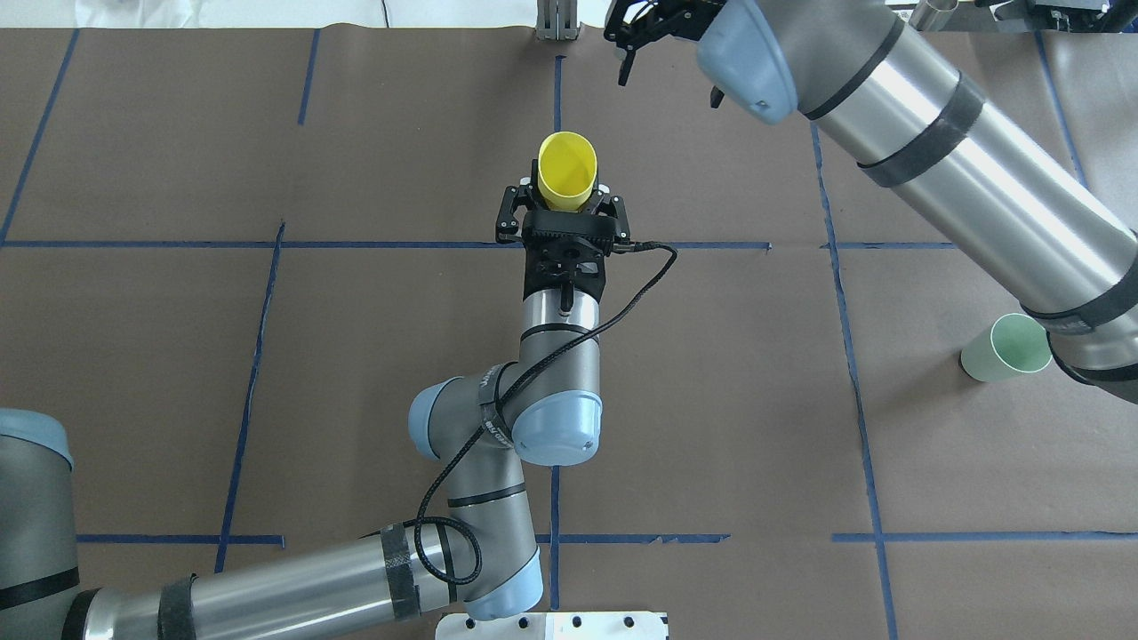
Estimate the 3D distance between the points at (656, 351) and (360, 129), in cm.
57.2
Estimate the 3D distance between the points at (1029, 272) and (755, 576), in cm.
48.2
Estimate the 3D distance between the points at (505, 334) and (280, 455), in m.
0.324
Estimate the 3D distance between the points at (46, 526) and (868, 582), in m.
0.813
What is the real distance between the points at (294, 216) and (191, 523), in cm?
43.1
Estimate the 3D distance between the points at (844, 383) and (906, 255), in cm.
22.3
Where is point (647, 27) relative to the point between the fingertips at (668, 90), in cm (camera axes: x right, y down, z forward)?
-2.7, -3.1, -6.3
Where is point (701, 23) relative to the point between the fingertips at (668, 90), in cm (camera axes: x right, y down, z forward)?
1.7, -2.8, -7.6
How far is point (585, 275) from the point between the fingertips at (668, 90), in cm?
19.5
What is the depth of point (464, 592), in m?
0.552
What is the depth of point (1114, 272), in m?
0.390
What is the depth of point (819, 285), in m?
0.880
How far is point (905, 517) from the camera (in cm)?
76.7
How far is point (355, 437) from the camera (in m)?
0.796
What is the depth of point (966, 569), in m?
0.751
